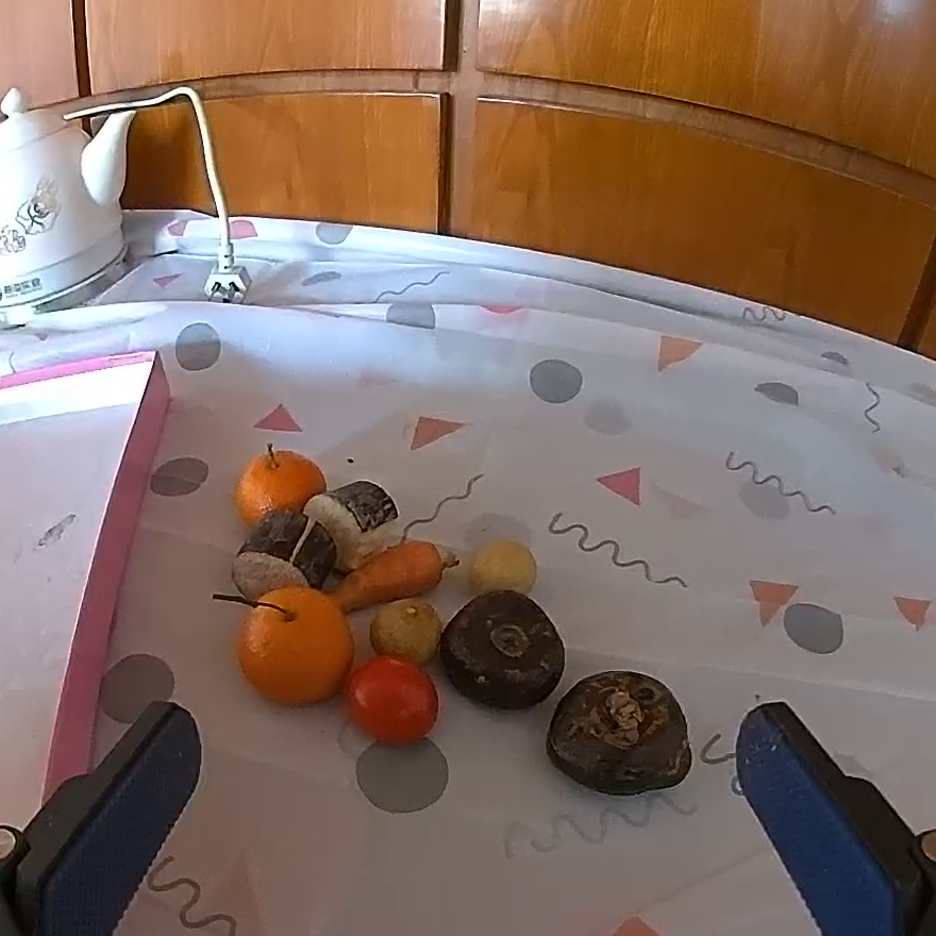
If a lamp at the camera lit two equally pale objects, which would get less light, the red tomato at (x=388, y=692) or the white electric kettle? the white electric kettle
If the white electric kettle is dragged toward the red tomato at (x=388, y=692), which side of the white electric kettle trails, left or right? left
Which way in the image should the white electric kettle be dragged so it ends up nearer the red tomato at (x=388, y=692), left or right? right
In a camera frame with z pointing forward, is the z-offset from the white electric kettle to the red tomato at (x=388, y=692) negative or positive? negative
If this photo were cropped to just its left half, would most of the big orange at (x=295, y=640) survive the crop? yes
